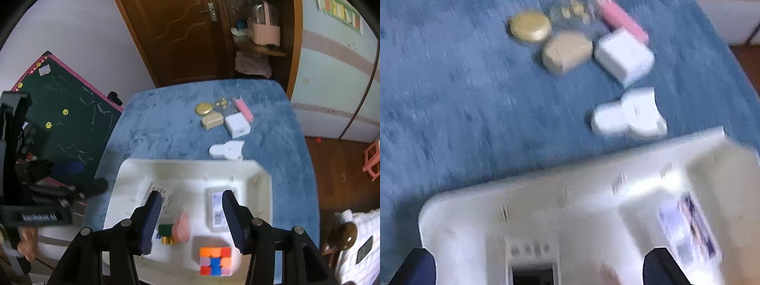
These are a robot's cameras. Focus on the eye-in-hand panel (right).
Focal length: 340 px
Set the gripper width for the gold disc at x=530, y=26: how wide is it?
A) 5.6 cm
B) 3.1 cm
A
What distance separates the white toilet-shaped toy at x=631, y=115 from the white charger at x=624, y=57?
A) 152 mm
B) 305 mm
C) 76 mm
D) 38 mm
C
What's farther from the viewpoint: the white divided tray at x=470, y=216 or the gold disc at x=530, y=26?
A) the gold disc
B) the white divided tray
A
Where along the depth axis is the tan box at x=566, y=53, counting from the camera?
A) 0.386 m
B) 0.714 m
A
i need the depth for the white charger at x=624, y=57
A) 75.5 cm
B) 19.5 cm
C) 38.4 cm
C
